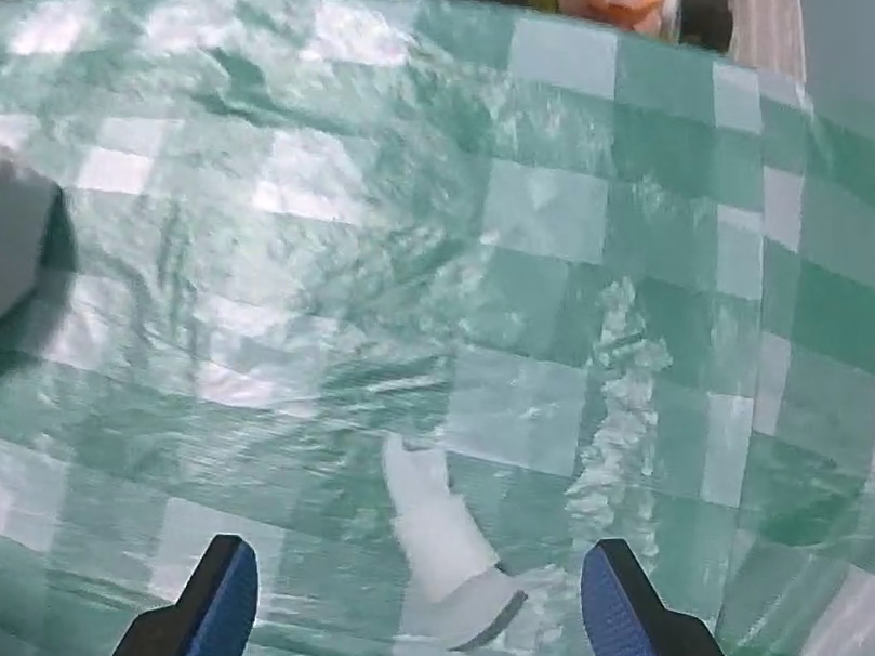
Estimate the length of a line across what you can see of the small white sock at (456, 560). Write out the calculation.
Real size: about 5.1 cm
Opposite edges: (443, 451), (467, 648)
Size in pixels = sqrt((467 - 443)^2 + (648 - 451)^2) = 198 px
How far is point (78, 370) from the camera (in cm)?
18.8
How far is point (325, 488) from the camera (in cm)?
17.5
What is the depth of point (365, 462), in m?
0.17
